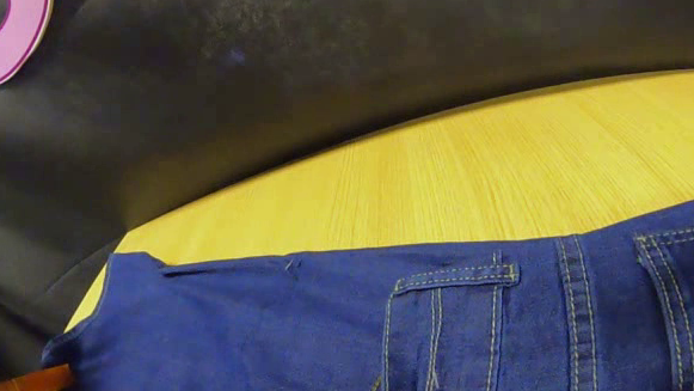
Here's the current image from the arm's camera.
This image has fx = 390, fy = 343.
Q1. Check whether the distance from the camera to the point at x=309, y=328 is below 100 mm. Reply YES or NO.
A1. NO.

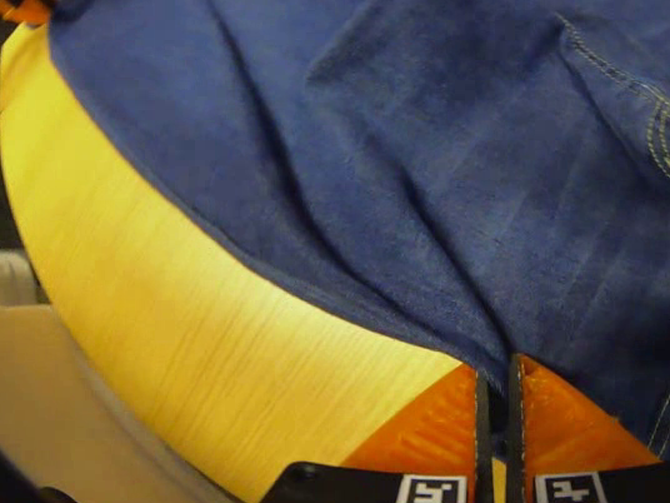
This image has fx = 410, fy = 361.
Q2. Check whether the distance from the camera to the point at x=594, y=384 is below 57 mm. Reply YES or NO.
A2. NO.

